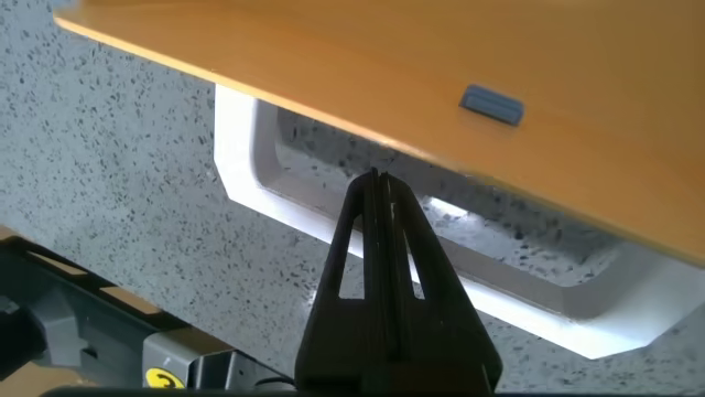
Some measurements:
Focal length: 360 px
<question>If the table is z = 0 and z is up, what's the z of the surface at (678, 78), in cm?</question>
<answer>around 0.0 cm</answer>
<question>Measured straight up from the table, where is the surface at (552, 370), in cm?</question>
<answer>around 0.0 cm</answer>
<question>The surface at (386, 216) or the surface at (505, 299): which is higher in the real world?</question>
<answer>the surface at (386, 216)</answer>
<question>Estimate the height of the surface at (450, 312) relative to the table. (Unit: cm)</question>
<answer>around 7.3 cm</answer>
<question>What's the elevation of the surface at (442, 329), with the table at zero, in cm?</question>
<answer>around 7.7 cm</answer>
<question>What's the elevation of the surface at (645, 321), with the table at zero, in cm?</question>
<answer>around 2.4 cm</answer>
